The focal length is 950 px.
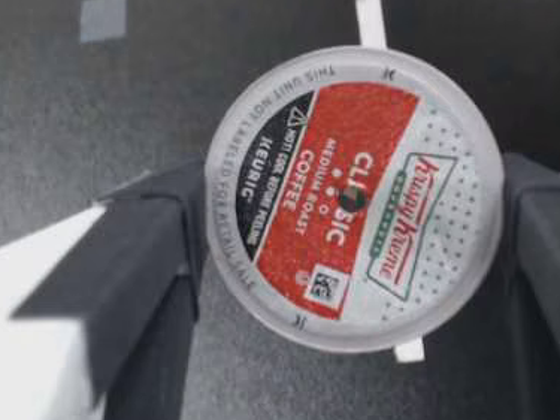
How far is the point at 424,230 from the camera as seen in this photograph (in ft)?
0.387

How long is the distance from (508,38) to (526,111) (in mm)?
32

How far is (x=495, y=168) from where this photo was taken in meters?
0.116

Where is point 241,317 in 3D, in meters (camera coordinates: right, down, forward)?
(-0.013, 0.035, 0.315)

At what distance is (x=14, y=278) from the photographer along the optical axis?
3.24 inches

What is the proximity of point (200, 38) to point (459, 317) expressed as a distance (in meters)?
0.150

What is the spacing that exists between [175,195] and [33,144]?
268 mm

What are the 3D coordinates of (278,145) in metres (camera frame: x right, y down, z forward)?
(0.000, -0.008, 0.123)

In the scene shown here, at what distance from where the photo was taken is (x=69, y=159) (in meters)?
0.358

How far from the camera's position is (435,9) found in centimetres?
35.2

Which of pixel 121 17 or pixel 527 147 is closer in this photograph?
pixel 527 147

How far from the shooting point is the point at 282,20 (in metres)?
0.365

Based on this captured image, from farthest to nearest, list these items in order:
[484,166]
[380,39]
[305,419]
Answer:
[380,39]
[305,419]
[484,166]

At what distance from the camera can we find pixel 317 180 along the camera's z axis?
0.399 ft

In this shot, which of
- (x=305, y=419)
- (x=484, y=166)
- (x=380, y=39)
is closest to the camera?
(x=484, y=166)

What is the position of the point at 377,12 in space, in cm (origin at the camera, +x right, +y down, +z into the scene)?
(3.7, -7.4, 35.7)

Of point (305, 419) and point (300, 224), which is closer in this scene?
point (300, 224)

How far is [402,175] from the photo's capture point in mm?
119

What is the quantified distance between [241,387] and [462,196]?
0.200m

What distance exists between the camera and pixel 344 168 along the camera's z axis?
0.121 m

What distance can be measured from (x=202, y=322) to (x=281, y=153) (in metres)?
0.201

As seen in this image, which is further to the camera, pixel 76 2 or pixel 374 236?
pixel 76 2
